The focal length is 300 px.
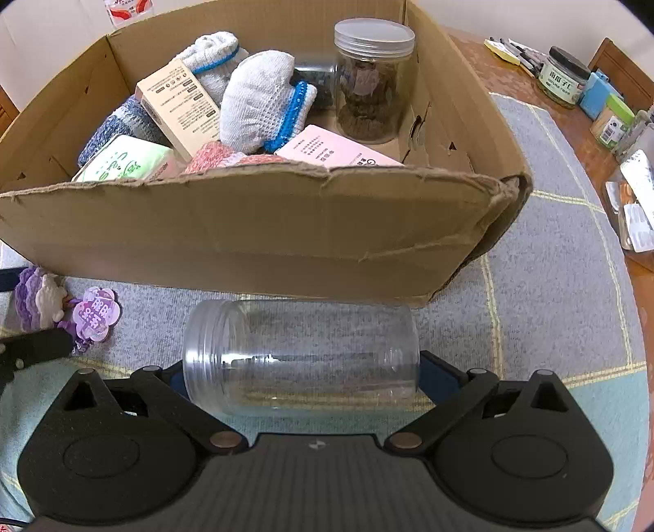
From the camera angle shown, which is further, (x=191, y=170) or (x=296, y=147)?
(x=296, y=147)

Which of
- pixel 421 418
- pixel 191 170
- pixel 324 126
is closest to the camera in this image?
pixel 421 418

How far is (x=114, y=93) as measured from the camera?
214 millimetres

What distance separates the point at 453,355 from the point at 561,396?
8.8cm

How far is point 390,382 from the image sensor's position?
108 millimetres

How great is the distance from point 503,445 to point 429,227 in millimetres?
63

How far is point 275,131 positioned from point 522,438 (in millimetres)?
208

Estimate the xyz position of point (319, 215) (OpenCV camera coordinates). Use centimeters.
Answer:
(0.1, -1.8, 8.3)

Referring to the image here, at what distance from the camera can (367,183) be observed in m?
0.072

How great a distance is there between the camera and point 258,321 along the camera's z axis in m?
0.114

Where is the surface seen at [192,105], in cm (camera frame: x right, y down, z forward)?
(-9.1, -12.8, 18.2)

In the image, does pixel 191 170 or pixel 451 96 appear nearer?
pixel 451 96

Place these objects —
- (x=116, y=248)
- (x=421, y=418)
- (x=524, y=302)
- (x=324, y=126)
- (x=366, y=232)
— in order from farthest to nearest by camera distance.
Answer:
(x=324, y=126) > (x=524, y=302) > (x=116, y=248) > (x=366, y=232) > (x=421, y=418)

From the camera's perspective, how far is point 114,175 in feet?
0.411

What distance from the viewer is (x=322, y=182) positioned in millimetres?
72

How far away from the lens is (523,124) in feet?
0.783

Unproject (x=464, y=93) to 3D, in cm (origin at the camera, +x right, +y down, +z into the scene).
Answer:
(6.3, -7.9, 10.0)

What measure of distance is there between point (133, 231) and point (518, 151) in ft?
0.431

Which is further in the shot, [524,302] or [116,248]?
[524,302]

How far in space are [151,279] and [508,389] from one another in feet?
0.580

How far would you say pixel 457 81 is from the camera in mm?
105

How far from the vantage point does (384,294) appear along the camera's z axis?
140 mm

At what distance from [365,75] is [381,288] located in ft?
0.466
